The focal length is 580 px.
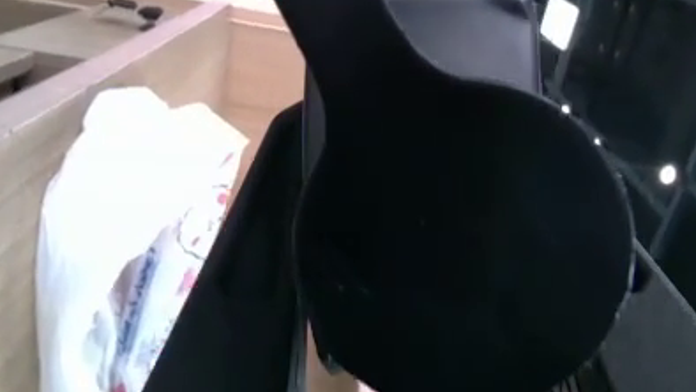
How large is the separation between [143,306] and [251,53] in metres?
0.422

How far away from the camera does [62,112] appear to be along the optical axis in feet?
1.128

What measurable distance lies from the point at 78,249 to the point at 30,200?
38 mm

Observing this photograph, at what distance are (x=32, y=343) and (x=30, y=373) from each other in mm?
20

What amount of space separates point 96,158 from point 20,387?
0.479 feet

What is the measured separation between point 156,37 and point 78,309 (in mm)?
281

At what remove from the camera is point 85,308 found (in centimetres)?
33.2

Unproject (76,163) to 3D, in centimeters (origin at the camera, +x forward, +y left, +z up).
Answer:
(34.7, 16.4, 2.0)

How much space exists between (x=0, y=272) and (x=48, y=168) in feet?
0.214

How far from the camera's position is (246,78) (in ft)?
2.686

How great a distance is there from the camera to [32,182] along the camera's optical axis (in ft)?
1.067

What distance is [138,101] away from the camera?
41.2 centimetres

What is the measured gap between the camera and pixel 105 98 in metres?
0.390

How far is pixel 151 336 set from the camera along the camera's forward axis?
1.714 ft

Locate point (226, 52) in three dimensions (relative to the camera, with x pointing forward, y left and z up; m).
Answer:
(0.791, 0.168, 0.202)

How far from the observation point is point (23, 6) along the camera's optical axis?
0.733m

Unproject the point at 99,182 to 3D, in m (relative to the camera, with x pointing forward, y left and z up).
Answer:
(0.347, 0.149, 0.008)

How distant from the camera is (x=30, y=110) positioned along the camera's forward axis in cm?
31.9
